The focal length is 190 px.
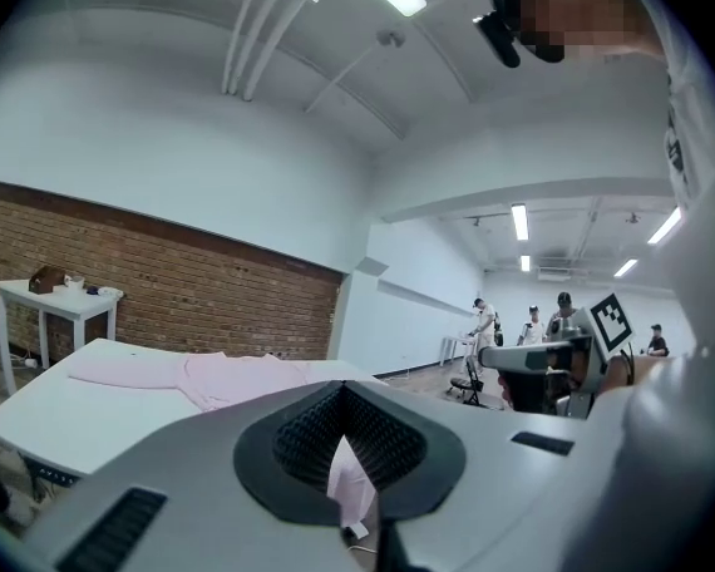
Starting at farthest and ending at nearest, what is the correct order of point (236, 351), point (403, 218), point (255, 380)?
point (403, 218) > point (236, 351) > point (255, 380)

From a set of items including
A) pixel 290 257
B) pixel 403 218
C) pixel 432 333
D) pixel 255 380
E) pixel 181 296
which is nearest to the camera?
pixel 255 380

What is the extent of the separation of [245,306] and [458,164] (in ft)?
7.554

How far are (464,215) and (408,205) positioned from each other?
2.094 m

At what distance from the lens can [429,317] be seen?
12.175 feet

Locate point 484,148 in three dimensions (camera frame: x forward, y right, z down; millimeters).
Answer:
(1273, 1111, -1171)

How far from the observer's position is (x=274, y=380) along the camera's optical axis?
58.6 centimetres

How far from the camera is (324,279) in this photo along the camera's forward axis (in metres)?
2.069

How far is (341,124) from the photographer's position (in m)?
1.857

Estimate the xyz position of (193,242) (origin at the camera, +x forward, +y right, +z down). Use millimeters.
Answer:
(1195, -1312, -363)

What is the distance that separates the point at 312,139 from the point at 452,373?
4.667 metres

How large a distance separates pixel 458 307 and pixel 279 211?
452.6 centimetres

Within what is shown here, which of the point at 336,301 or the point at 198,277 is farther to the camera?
the point at 336,301

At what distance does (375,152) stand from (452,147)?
1.116m

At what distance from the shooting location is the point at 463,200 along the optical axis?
4.835 feet

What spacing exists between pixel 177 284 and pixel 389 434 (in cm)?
178.3

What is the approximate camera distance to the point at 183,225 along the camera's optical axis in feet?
3.479

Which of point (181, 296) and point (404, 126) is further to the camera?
point (404, 126)

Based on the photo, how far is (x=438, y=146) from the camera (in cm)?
162.2

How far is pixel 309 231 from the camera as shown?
5.810 feet

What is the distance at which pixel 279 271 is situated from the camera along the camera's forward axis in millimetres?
1717

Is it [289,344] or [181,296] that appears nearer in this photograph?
[181,296]

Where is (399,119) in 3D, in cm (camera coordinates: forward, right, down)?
(186.8, 54.9, -201.2)
